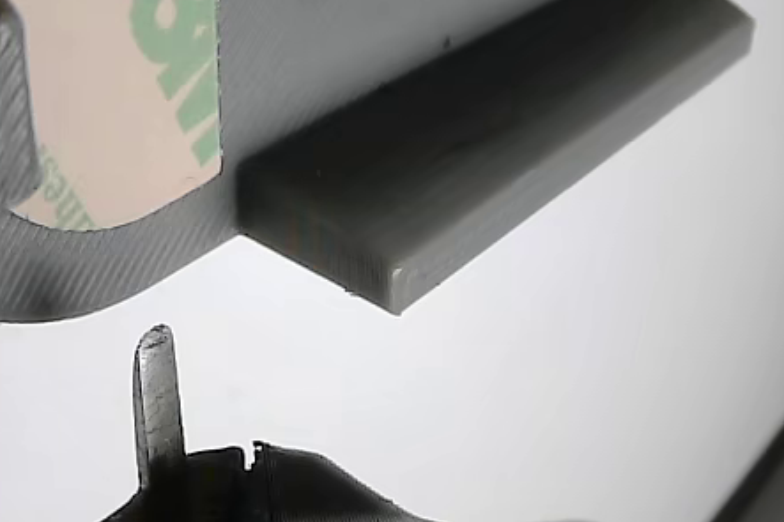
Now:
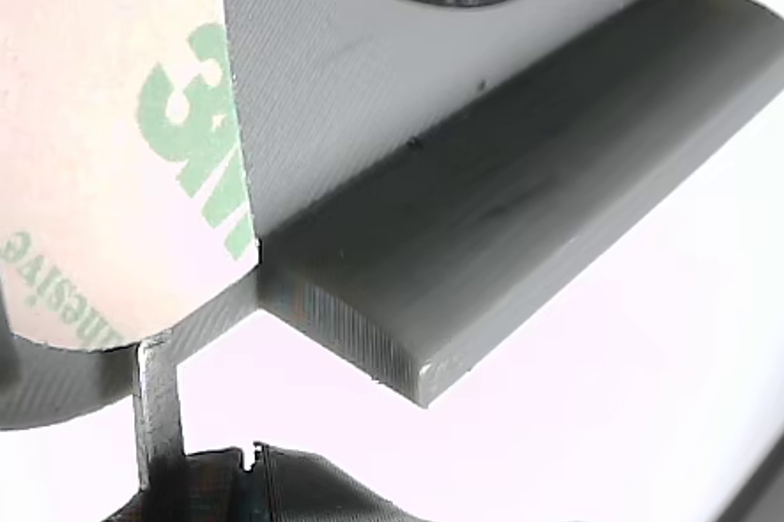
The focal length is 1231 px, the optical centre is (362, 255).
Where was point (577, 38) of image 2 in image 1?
[535, 10]
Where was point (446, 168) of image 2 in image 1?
[415, 109]
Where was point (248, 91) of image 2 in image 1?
[237, 12]
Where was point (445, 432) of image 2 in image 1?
[402, 448]
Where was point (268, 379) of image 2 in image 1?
[232, 373]
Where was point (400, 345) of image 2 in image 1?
[373, 252]
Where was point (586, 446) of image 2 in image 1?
[541, 479]
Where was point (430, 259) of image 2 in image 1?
[401, 179]
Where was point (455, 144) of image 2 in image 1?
[422, 90]
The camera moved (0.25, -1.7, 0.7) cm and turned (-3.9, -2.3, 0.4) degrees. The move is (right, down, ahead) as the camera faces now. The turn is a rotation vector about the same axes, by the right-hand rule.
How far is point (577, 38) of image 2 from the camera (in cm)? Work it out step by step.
Match in image 1: (535, 10)
Lens distortion: small
With the camera's turn undone = (535, 10) rotated by (3.9, 2.3, -0.4) degrees = (587, -82)
Disparity in y = -82 − 38 = -120 px
Pixels from centre = -82 − 255 = -337 px
Depth = (focal length × move down − pixels from centre × move ahead) / disparity = (1231 × (-1.7) − (-337) × 0.7) / (-120) = (-2092.7 − (-235.9)) / (-120) = -1856.8 / (-120) = 15.5 cm
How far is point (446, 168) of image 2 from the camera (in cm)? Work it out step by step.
Match in image 1: (415, 109)
Lens distortion: small
With the camera's turn undone = (415, 109) rotated by (3.9, 2.3, -0.4) degrees = (464, 22)
Disparity in y = 22 − 168 = -146 px
Pixels from centre = 22 − 255 = -233 px
Depth = (focal length × move down − pixels from centre × move ahead) / disparity = (1231 × (-1.7) − (-233) × 0.7) / (-146) = (-2092.7 − (-163.1)) / (-146) = -1929.6 / (-146) = 13.2 cm
